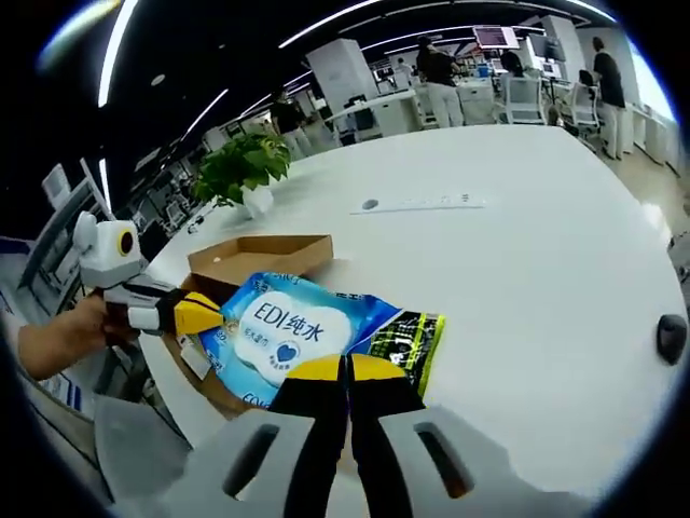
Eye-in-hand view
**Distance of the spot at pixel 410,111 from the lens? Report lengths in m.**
2.60

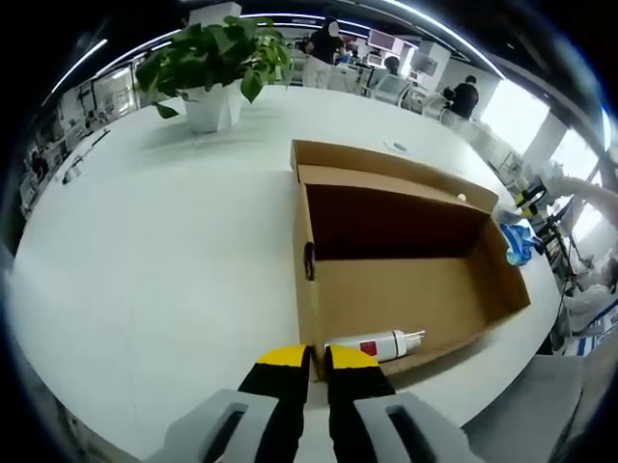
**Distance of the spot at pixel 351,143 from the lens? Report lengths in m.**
0.42

